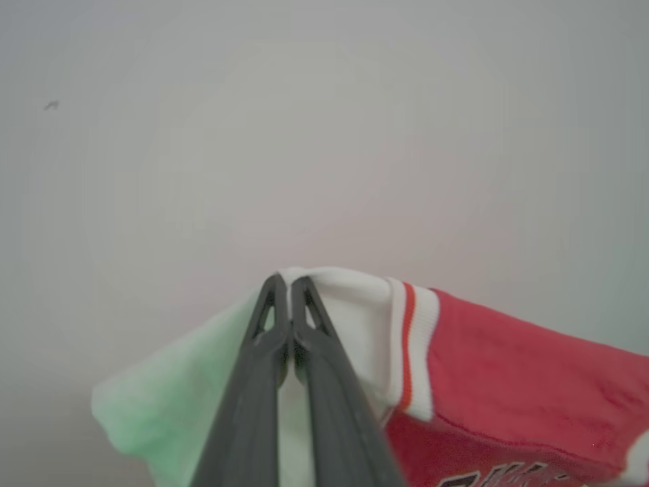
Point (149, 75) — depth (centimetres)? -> about 18.1 centimeters
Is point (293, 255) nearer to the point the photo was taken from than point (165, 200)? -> no
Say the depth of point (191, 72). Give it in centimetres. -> about 18.8 centimeters
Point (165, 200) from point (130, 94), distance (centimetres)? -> about 6.4 centimeters
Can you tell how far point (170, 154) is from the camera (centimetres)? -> about 19.6 centimeters
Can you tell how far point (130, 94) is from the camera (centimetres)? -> about 18.1 centimeters
